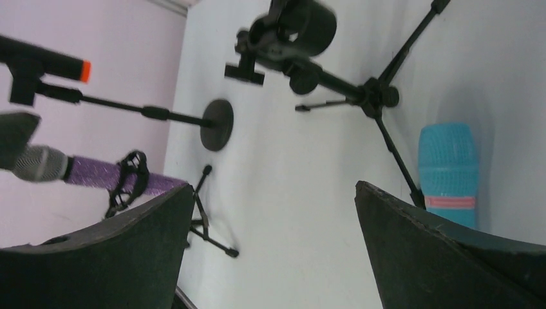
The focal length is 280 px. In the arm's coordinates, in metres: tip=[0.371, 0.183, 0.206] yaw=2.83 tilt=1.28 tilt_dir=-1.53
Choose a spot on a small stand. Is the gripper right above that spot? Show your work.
Small stand: pixel (201, 222)
Going straight down, the gripper lands at: (418, 202)
Offset right in the image ≈ -0.396 m
Offset up in the image ≈ -0.022 m
Image right, in the arm's axes = (cos(yaw), sin(yaw)) = (cos(2.83), sin(2.83)) = (-0.952, 0.307)
Image up, in the arm's axes = (-sin(yaw), cos(yaw)) = (-0.307, -0.952)
Move = offset right × image right + offset up × image up = -0.396 × (-0.952, 0.307) + (-0.022) × (-0.307, -0.952) = (0.384, -0.101) m
Goal = tip + move = (0.371, 0.183) + (0.384, -0.101) = (0.755, 0.082) m
Distance to move = √(0.384² + (-0.101)²) = 0.397 m
Lined up (within 0.02 m)? 0.397 ≥ 0.02, so no
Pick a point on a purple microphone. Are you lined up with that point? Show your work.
Purple microphone: pixel (44, 165)
Going straight down, the gripper lands at: (418, 202)
Offset right in the image ≈ -0.334 m
Offset up in the image ≈ 0.048 m
Image right, in the arm's axes = (cos(yaw), sin(yaw)) = (cos(2.83), sin(2.83)) = (-0.952, 0.307)
Image up, in the arm's axes = (-sin(yaw), cos(yaw)) = (-0.307, -0.952)
Move = offset right × image right + offset up × image up = -0.334 × (-0.952, 0.307) + 0.048 × (-0.307, -0.952) = (0.303, -0.148) m
Goal = tip + move = (0.371, 0.183) + (0.303, -0.148) = (0.674, 0.035) m
Distance to move = √(0.303² + (-0.148)²) = 0.337 m
Lined up (within 0.02 m)? 0.337 ≥ 0.02, so no
